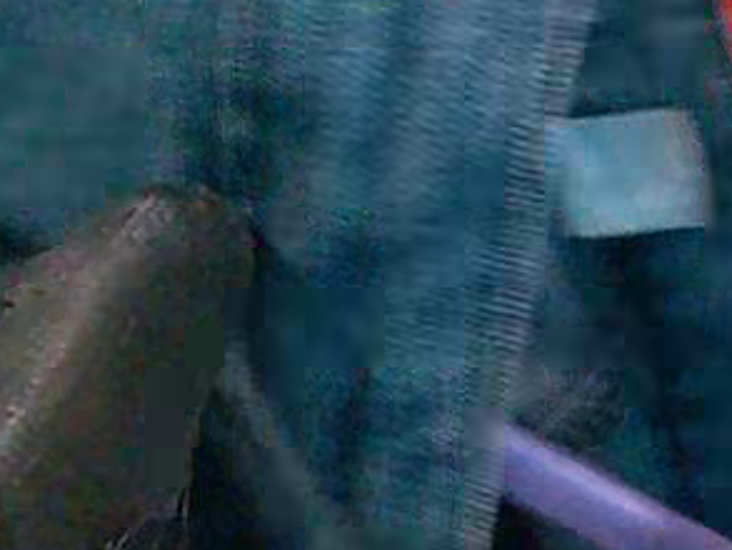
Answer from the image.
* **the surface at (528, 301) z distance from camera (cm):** 9.9
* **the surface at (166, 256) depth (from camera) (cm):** 8.5
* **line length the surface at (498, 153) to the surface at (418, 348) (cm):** 2.1
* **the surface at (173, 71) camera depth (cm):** 10.9
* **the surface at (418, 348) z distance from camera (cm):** 10.4
